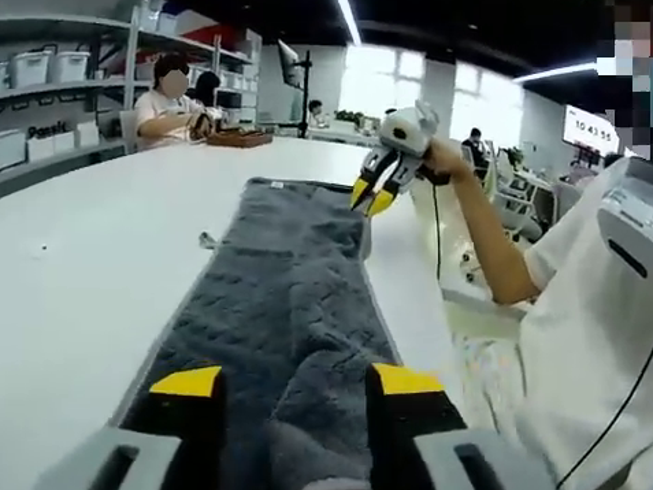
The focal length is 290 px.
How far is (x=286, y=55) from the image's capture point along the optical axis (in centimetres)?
185.0

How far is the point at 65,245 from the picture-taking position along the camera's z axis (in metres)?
0.319

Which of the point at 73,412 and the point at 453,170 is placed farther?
the point at 453,170

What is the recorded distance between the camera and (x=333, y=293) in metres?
0.309

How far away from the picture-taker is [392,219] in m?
0.608

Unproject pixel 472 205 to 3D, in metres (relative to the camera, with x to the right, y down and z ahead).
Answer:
(0.268, -0.069, 0.475)

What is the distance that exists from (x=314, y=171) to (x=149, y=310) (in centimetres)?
76.9

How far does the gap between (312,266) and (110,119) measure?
3.124m

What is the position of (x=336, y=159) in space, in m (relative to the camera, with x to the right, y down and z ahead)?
(0.048, -0.388, 1.276)

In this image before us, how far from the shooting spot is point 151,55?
7.888ft

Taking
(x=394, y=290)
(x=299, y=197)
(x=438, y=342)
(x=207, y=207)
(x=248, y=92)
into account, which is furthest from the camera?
(x=248, y=92)

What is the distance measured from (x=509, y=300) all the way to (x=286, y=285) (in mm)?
436

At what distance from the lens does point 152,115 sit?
50.07 inches

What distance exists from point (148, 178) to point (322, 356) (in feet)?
2.510

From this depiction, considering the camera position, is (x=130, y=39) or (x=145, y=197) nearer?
(x=145, y=197)

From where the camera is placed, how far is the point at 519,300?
18.23 inches

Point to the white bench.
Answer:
(29, 312)

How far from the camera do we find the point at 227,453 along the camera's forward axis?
5.56 inches

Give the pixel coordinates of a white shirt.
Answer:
[616, 326]
